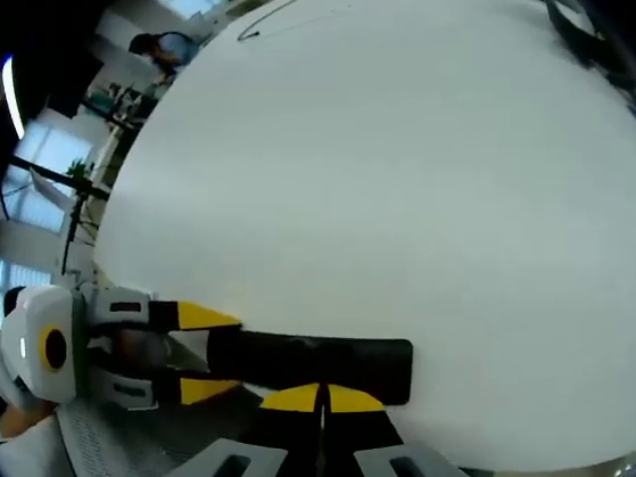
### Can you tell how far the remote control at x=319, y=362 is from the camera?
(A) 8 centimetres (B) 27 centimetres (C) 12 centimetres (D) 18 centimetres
(C)

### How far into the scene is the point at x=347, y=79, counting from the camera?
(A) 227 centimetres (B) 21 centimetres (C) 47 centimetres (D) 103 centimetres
(B)

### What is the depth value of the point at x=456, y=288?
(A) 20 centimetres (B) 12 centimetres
(B)

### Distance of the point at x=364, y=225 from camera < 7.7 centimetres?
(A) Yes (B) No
(B)

